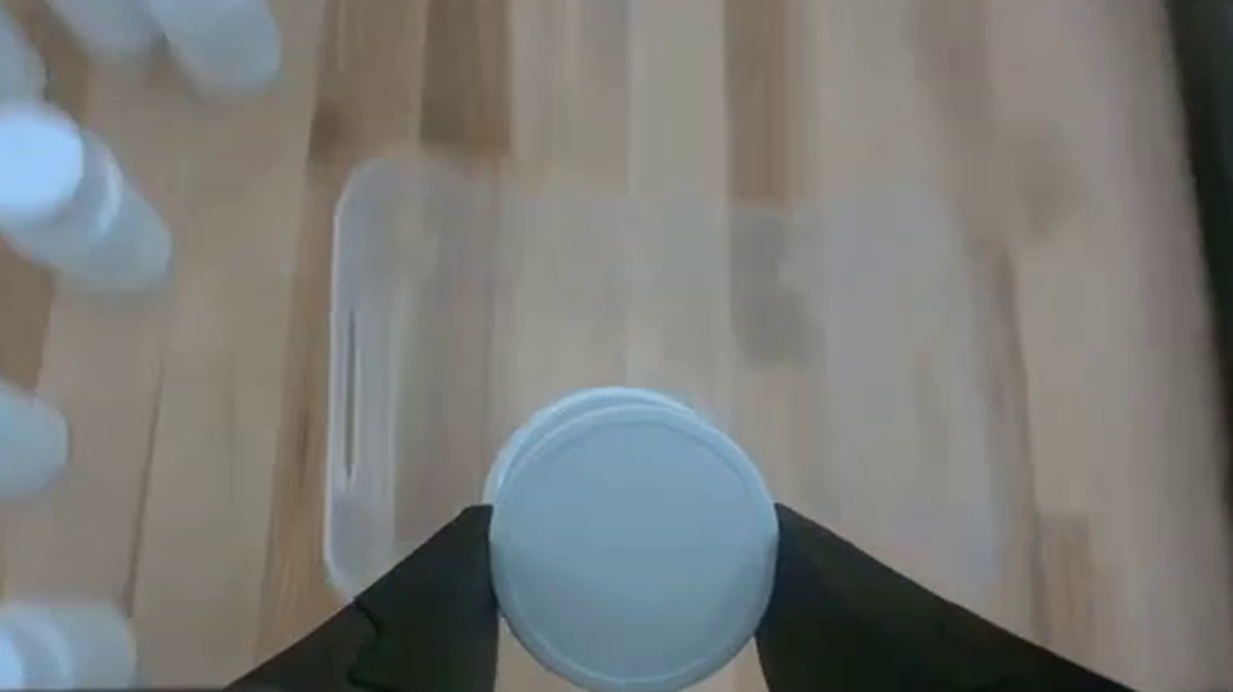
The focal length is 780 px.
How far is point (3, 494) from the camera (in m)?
0.260
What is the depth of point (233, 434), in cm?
28.7
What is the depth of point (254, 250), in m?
0.302
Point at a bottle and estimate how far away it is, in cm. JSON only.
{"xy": [46, 185], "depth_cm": 22.7}
